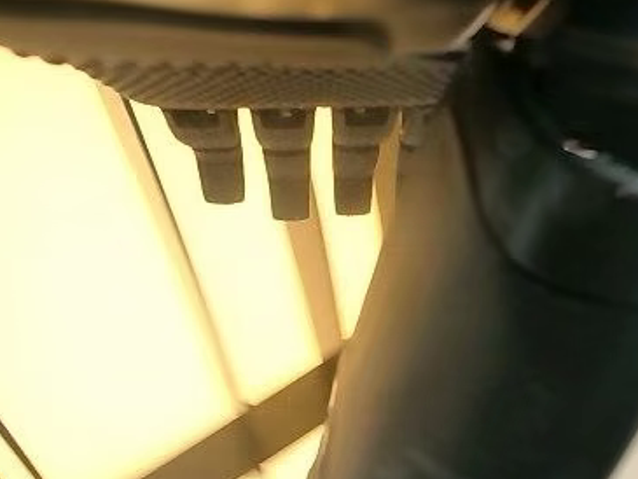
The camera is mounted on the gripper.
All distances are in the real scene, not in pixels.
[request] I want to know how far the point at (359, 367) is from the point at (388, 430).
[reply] 0.8 cm.
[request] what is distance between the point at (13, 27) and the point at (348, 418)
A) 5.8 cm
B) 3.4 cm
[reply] A
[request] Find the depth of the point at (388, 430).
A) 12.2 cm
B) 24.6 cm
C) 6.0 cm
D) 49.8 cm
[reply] C
